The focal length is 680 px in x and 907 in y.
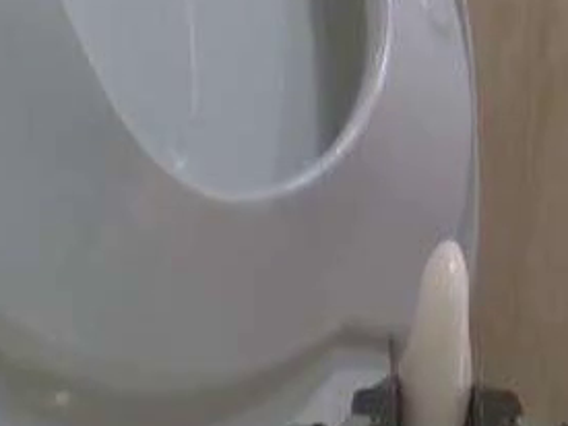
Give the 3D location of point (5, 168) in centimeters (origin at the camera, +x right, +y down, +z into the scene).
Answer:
(-9.7, -1.2, 26.0)

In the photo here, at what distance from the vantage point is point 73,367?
29.9cm

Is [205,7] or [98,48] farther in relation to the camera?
[205,7]

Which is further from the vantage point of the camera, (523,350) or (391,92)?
(523,350)

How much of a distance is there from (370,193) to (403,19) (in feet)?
0.276

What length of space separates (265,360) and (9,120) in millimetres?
152

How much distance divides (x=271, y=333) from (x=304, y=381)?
0.125 feet

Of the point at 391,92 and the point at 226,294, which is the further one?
the point at 391,92

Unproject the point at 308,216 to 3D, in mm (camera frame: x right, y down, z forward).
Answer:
(14, 1, 340)

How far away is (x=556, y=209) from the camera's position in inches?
26.98

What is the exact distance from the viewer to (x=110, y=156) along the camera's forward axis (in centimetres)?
27.8

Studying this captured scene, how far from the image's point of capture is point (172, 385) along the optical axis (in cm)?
32.8

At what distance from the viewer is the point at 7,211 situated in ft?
0.866

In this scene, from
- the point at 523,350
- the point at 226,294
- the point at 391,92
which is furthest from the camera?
the point at 523,350

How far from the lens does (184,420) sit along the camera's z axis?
0.340 meters

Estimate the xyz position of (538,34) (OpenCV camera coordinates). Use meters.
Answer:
(0.297, -0.158, 0.743)

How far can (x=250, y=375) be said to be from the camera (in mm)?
351

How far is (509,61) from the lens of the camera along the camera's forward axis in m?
0.767

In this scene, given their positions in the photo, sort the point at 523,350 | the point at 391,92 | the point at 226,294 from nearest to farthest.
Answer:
the point at 226,294, the point at 391,92, the point at 523,350

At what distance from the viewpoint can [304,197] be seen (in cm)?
33.5

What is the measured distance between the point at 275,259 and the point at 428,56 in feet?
0.466

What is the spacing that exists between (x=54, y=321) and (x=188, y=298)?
0.055 metres

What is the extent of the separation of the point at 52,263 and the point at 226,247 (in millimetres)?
73
